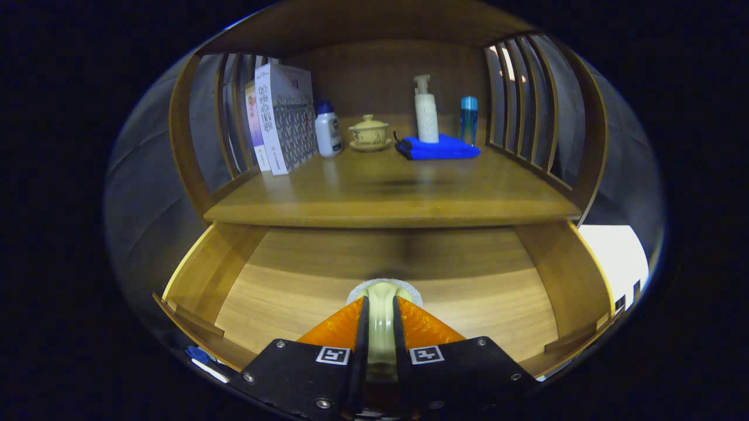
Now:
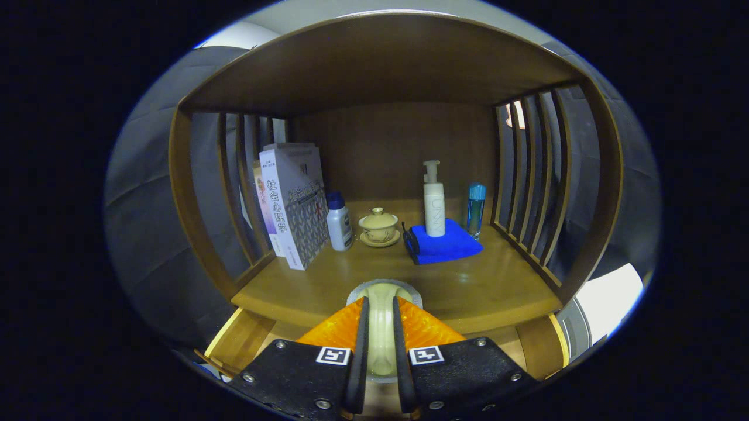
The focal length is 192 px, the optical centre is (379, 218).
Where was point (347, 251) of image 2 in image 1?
[336, 157]
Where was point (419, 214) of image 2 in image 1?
[410, 127]
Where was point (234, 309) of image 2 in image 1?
[205, 228]
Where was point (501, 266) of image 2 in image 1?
[502, 169]
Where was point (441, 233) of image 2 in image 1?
[435, 139]
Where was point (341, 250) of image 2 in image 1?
[329, 155]
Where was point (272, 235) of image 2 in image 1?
[258, 147]
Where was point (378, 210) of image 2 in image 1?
[368, 116]
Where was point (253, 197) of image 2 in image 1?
[242, 116]
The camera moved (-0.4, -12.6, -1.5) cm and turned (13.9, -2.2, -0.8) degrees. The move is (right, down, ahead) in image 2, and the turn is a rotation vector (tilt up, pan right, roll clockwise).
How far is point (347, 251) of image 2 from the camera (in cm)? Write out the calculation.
Same point in image 1: (336, 157)
Lens distortion: too large to triangulate
Depth by eye ≈ 39.4 cm
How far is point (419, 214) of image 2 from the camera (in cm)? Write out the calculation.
Same point in image 1: (410, 127)
Lens distortion: too large to triangulate
Depth by eye ≈ 48.2 cm
